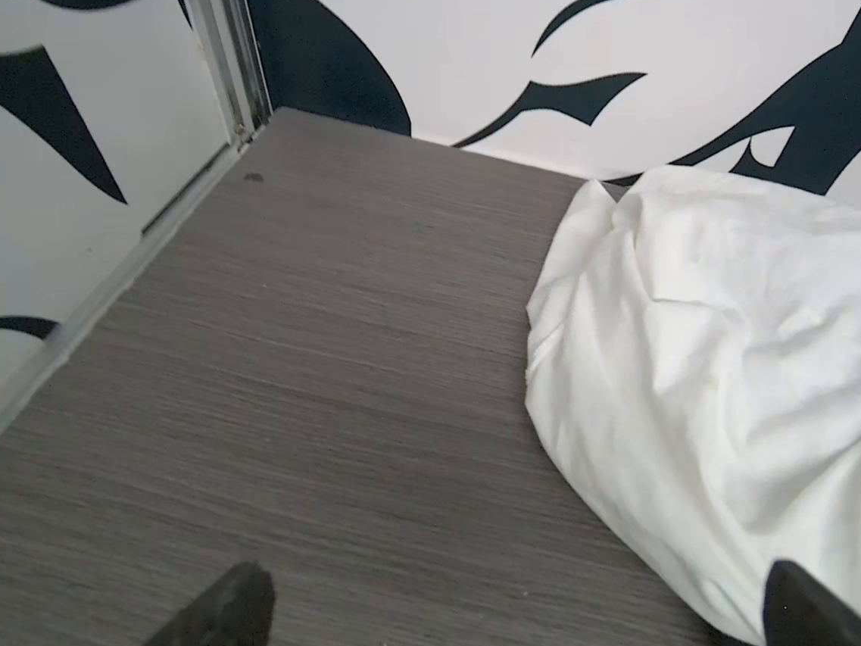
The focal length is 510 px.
Find the distance between the cloth at column 806, row 391 and the camera. Measure in mm. About 246 mm.
State the lateral offset of the cloth at column 806, row 391 with respect to the gripper tips. Measure in mm. Right: 148 mm.
